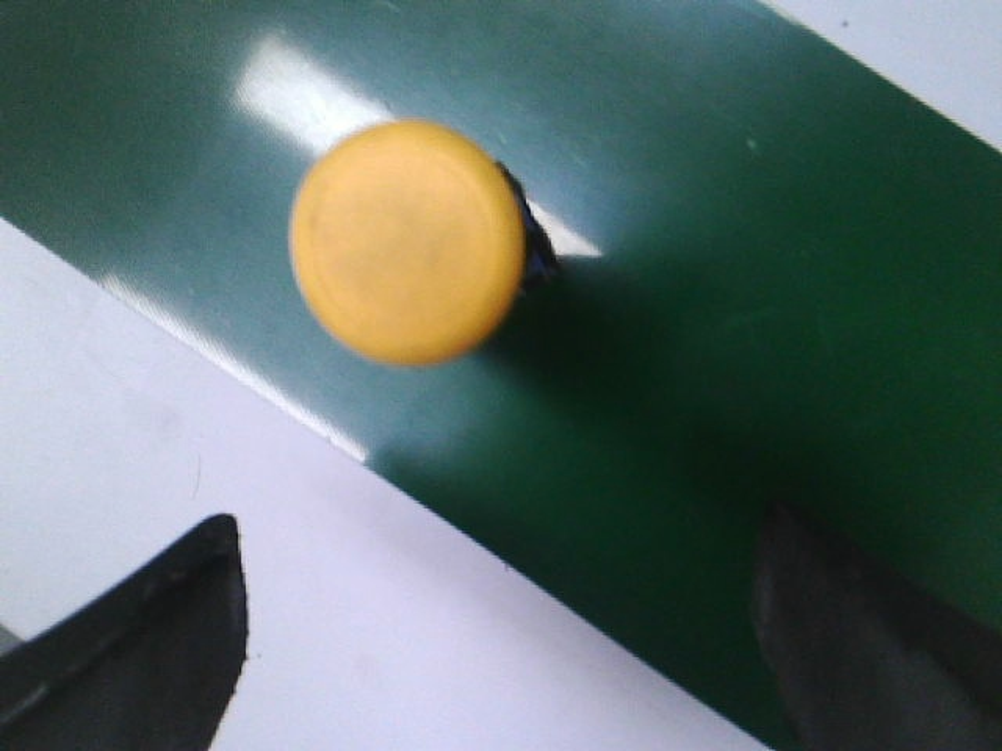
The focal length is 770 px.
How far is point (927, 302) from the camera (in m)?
0.186
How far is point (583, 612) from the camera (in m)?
0.201
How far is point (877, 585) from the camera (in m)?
0.089
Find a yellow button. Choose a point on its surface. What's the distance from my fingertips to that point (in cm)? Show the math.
Where the fingertips would meet: at (515, 568), depth ≈ 11.7 cm
Yellow button: at (409, 233), depth ≈ 9.4 cm
Ahead = object depth − fingertip depth = 9.4 − 11.7 = -2.3 cm
Right of the fingertips ≈ -1.3 cm
Down from the fingertips ≈ -4.7 cm
Total distance = √(ahead² + right² + down²) = √((-2.3)² + (-1.3)² + (-4.7)²) = 5.4 cm
